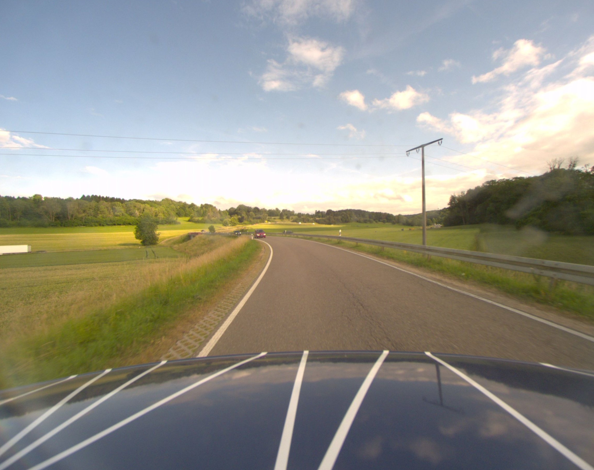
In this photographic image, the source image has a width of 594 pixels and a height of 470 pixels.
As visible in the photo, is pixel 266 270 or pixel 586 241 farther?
pixel 586 241

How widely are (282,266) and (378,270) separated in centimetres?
429

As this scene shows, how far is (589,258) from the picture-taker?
3636cm

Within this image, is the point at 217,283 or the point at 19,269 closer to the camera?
the point at 217,283

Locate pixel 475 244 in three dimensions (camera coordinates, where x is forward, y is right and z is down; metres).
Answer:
(67.04, 52.14, 2.81)

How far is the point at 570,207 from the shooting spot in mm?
72557

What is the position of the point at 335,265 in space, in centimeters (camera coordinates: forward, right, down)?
(1033, 170, 133)

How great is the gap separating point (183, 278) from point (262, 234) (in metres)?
38.0

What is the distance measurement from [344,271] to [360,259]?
3.15 metres

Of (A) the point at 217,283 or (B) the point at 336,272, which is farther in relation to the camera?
(B) the point at 336,272

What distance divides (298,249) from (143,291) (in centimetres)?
1311

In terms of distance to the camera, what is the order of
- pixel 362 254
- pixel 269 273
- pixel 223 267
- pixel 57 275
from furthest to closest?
pixel 57 275, pixel 362 254, pixel 223 267, pixel 269 273

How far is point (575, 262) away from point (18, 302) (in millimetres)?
64744

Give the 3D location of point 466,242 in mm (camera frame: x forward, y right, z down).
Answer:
(61061, 45038, 2052)

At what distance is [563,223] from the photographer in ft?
250

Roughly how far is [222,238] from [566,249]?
80.2 metres

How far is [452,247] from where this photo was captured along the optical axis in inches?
2110

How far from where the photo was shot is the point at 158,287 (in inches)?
264

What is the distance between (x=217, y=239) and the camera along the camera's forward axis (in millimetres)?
74474

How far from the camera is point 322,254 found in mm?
14775

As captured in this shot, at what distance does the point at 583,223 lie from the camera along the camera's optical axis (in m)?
69.5

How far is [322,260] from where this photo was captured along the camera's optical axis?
12.2 metres

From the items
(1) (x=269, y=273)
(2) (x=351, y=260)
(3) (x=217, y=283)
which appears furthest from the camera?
(2) (x=351, y=260)
